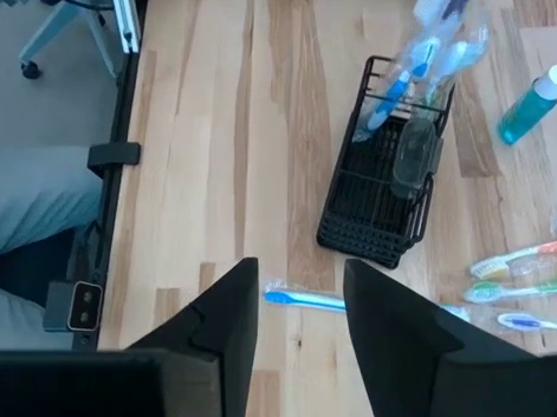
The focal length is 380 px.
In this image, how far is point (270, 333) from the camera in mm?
362

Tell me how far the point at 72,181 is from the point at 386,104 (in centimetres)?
60.4

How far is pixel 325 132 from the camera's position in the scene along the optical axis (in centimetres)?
42.4

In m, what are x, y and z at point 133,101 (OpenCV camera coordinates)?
(-0.175, -0.129, 0.454)

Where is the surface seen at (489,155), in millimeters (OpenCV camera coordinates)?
(217, -55, 403)

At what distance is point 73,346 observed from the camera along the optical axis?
1.207 feet

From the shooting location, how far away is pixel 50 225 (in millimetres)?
706

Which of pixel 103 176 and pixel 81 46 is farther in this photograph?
pixel 81 46

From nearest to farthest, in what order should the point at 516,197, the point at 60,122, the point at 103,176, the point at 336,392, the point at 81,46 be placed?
the point at 336,392, the point at 516,197, the point at 103,176, the point at 60,122, the point at 81,46

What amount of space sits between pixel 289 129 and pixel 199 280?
190 mm

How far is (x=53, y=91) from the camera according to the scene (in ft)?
4.97

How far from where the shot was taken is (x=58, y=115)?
4.842 ft

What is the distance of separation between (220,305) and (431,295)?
0.33 m

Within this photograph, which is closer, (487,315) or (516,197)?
(487,315)

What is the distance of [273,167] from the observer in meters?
0.41

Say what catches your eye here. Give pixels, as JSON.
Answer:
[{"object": "rack", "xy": [377, 188]}]

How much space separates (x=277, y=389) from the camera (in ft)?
1.14

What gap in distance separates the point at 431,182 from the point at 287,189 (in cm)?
15.3
